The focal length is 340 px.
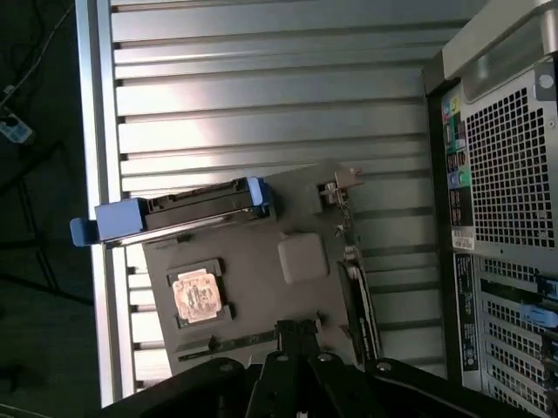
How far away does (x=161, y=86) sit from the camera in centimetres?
36.5

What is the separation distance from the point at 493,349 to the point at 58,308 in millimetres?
1306

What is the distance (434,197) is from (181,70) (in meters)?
0.30

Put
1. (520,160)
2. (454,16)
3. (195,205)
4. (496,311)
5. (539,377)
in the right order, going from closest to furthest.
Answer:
(195,205) → (520,160) → (539,377) → (496,311) → (454,16)

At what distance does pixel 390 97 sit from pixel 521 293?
0.23 metres

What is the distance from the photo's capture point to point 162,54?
1.193 ft

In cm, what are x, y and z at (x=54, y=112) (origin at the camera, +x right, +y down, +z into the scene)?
(-78.9, -35.5, 119.8)

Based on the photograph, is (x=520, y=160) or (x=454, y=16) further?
(x=454, y=16)

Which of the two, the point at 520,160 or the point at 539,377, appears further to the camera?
the point at 539,377

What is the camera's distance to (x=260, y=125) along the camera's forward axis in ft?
1.20

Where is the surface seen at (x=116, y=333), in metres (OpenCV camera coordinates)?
(-0.170, 0.126, 0.357)

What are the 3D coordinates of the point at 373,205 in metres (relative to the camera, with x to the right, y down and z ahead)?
(0.101, -0.008, 0.363)

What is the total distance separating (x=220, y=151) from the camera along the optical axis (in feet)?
1.19

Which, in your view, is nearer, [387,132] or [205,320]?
[205,320]

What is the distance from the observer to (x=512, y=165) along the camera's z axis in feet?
0.84

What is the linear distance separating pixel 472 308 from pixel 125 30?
0.47m

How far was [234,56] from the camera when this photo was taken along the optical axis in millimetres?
363

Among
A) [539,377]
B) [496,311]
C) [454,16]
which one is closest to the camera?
[539,377]

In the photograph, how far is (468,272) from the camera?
0.34 metres

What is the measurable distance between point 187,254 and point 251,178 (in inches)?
7.15

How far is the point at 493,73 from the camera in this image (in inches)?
10.34

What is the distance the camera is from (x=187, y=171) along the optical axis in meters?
0.36

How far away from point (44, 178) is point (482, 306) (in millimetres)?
1349
